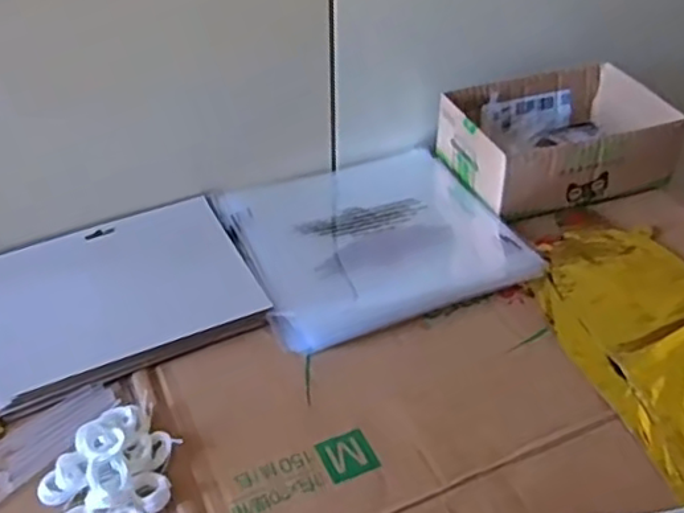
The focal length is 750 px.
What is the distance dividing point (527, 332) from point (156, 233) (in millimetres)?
322

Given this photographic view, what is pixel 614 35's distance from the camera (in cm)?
86.3

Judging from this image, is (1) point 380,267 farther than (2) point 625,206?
No

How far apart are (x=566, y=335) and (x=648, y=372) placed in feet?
0.212

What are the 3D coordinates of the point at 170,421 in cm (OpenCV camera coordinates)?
(-11.8, 11.3, 51.0)

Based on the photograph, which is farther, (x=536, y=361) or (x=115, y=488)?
(x=536, y=361)

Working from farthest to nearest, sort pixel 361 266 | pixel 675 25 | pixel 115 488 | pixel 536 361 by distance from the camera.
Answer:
pixel 675 25
pixel 361 266
pixel 536 361
pixel 115 488

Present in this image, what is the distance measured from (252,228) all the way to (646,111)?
0.397 m

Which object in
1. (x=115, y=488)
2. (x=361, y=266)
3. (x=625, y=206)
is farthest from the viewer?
(x=625, y=206)

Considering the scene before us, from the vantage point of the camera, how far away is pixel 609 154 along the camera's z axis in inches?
26.39

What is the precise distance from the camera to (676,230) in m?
0.692

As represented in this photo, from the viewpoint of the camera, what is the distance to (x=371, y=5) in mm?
828

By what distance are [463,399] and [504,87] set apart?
1.170 ft

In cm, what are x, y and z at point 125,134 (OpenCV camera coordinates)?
(-20.2, -11.4, 69.2)

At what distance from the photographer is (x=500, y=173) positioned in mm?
647

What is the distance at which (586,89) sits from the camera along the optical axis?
2.547 ft

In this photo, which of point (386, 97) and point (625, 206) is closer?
point (625, 206)

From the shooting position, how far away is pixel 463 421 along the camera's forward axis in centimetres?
51.0

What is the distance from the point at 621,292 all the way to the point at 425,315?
160 mm

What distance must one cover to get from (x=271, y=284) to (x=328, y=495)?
18.7 cm

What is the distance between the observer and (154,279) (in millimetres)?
608

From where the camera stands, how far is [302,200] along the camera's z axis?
0.699 metres

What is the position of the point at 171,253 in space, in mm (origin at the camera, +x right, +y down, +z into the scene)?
(-145, -3, 632)
